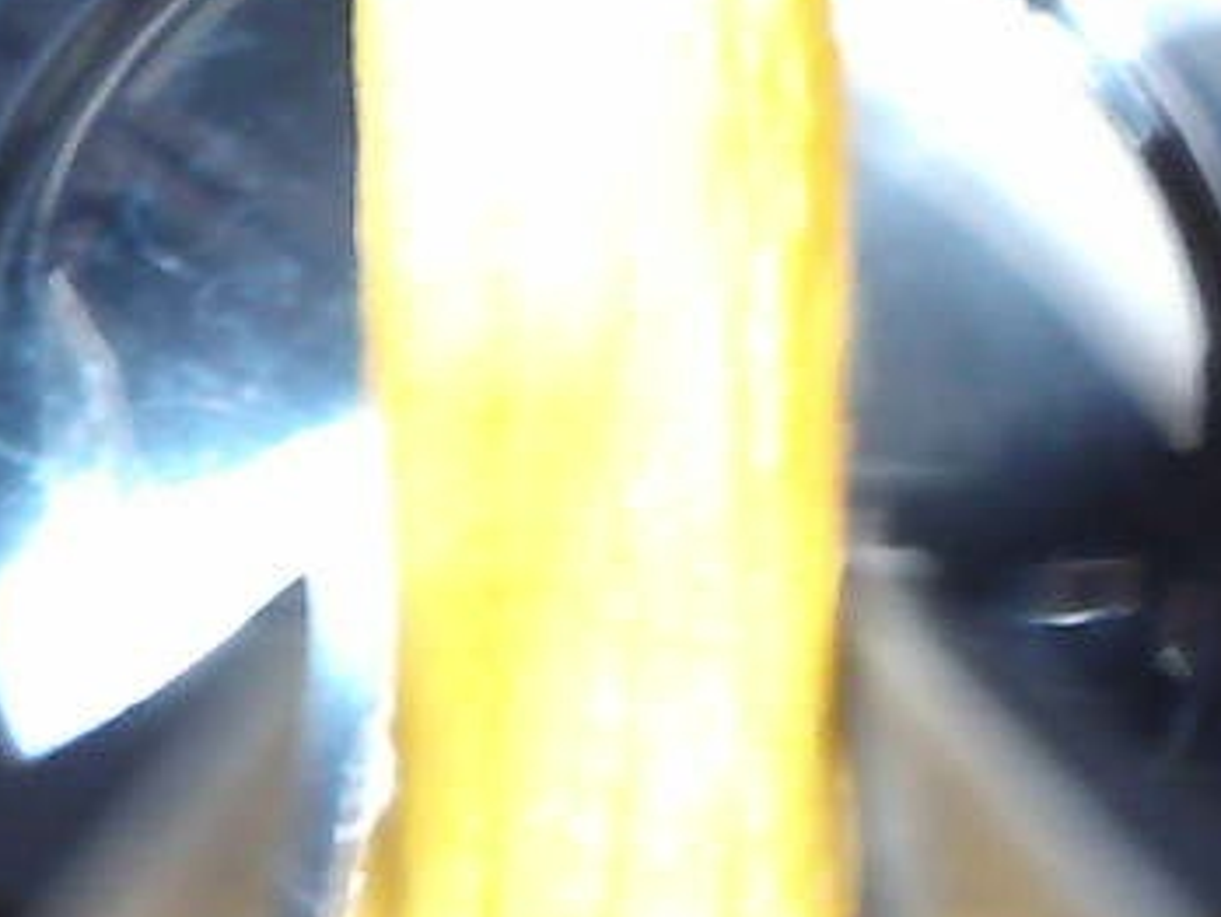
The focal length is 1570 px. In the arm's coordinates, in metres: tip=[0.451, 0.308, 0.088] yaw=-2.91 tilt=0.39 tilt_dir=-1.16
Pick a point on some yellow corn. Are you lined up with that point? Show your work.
Yellow corn: pixel (600, 250)
Where the gripper would land: (607, 583)
Error right in the image ≈ 0.001 m
Error up in the image ≈ 0.026 m
Image right, in the arm's axes = (cos(yaw), sin(yaw)) = (cos(-2.91), sin(-2.91)) = (-0.973, -0.230)
Image up, in the arm's axes = (-sin(yaw), cos(yaw)) = (0.230, -0.973)
Move = error right × image right + error up × image up = 0.001 × (-0.973, -0.230) + 0.026 × (0.230, -0.973) = (0.005, -0.026) m
New position = tip + move = (0.451, 0.308) + (0.005, -0.026) = (0.456, 0.282) m
Length of the move = √(0.005² + (-0.026)²) = 0.026 m
Lined up (within 0.02 m)? 0.026 ≥ 0.02, so no
